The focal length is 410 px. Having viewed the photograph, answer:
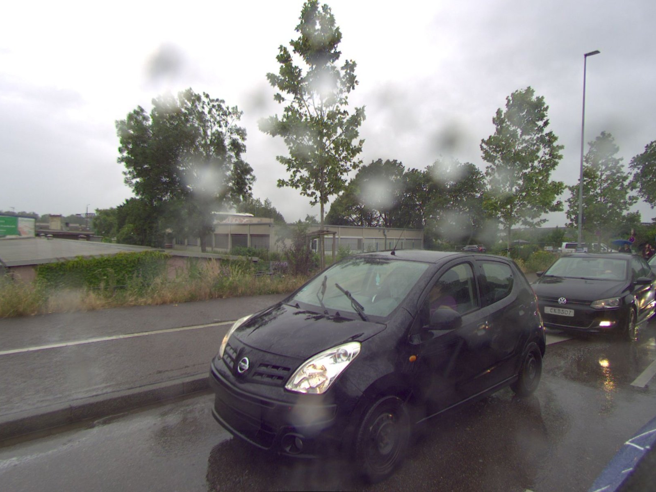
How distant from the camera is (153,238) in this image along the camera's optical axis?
5599 cm

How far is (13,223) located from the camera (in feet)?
147

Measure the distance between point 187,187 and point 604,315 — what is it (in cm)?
3075

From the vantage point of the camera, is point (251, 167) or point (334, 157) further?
point (251, 167)

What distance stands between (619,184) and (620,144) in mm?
3013

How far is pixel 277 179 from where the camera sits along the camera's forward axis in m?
12.1

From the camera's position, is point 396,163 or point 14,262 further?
point 396,163

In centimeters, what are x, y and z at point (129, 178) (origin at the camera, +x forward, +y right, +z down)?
(3456, -1726, -560)

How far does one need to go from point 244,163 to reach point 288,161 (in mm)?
24494

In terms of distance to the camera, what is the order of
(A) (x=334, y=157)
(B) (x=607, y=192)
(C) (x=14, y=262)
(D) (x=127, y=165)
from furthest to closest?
1. (D) (x=127, y=165)
2. (B) (x=607, y=192)
3. (C) (x=14, y=262)
4. (A) (x=334, y=157)

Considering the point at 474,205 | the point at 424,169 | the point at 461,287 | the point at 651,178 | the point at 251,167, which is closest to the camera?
the point at 461,287

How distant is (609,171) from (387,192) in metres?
47.4

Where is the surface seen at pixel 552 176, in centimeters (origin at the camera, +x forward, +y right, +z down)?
(2065, 1110, -333)

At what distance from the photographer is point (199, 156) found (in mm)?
39359

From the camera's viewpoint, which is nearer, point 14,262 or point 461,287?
point 461,287

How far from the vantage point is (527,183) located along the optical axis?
754 inches

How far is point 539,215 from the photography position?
19220mm

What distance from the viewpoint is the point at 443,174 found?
6682cm

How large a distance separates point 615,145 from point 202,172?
3140cm

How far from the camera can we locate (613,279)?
7.08m

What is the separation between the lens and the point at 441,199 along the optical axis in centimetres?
6201

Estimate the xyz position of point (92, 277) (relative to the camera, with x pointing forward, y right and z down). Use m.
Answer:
(17.27, -10.25, 1.31)

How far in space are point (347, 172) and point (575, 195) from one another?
77.8 feet
